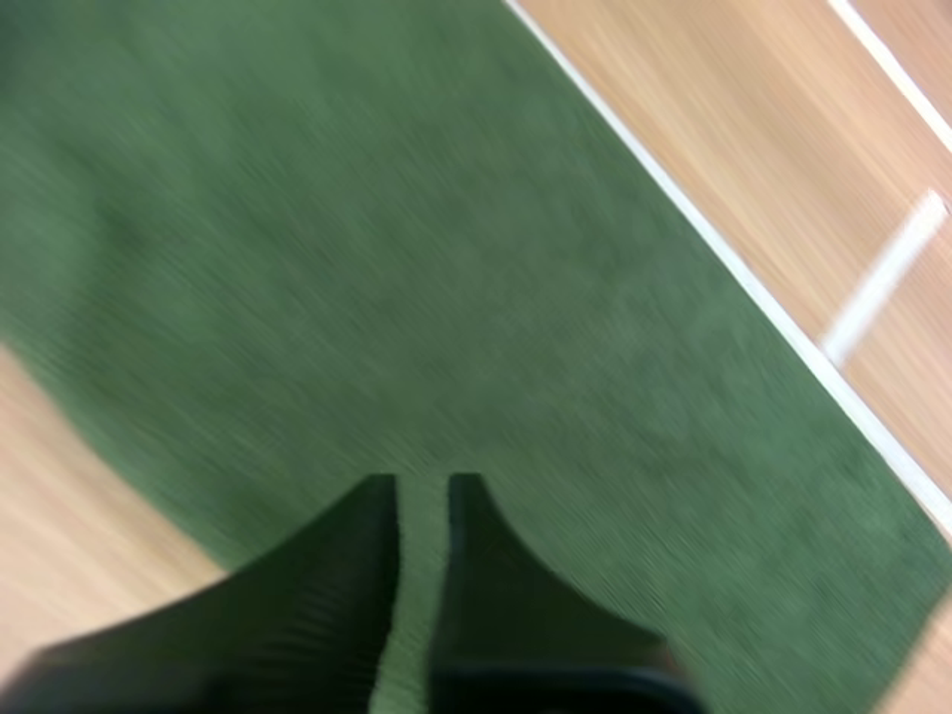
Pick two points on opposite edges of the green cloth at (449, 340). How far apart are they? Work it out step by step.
True size: about 21.0 cm
Edge pixels: (211, 554), (642, 168)
Apparent size = sqrt((642 - 211)^2 + (554 - 168)^2) = 579 px
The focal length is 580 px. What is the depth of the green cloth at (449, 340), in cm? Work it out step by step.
Depth = focal length * true size / apparent size = 580 * 21.0 / 579 = 21.0 cm
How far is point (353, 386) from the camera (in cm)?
18.9
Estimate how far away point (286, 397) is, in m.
0.183
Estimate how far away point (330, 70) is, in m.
0.212
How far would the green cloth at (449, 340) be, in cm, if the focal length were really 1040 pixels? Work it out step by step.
Depth = focal length * true size / apparent size = 1040 * 21.0 / 579 = 37.7 cm
